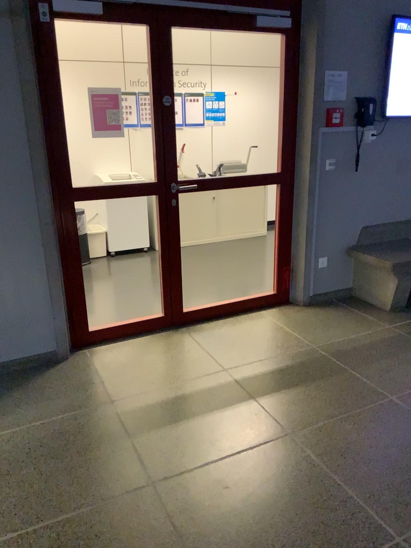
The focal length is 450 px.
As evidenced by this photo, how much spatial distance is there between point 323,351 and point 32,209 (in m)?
2.07

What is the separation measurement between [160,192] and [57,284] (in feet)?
3.03

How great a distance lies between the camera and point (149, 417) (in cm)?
239

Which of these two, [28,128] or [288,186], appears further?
[288,186]

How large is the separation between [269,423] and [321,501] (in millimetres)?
514

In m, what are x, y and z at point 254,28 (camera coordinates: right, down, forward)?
(0.34, -1.63, 3.08)

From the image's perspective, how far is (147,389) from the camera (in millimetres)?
2641

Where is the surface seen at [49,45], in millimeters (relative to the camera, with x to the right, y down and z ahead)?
(-898, -1288, 2619)

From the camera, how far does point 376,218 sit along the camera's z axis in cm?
395

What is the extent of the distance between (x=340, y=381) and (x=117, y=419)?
130 cm

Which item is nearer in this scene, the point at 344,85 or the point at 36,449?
the point at 36,449

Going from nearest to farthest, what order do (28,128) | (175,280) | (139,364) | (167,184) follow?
(28,128), (139,364), (167,184), (175,280)

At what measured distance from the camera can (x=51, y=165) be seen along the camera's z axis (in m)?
2.76

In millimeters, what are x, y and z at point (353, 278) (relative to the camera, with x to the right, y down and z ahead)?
(1285, 89, 3920)

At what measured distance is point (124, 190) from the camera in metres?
3.02

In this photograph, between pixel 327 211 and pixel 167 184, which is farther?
pixel 327 211

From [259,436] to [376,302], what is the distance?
6.33 ft

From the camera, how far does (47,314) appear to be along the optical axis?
9.55 feet

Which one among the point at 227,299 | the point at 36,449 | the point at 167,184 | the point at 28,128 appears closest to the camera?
the point at 36,449

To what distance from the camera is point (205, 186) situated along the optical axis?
329 centimetres

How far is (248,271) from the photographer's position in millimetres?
4734

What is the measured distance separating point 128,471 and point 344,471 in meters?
0.96

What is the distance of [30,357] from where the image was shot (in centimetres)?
294
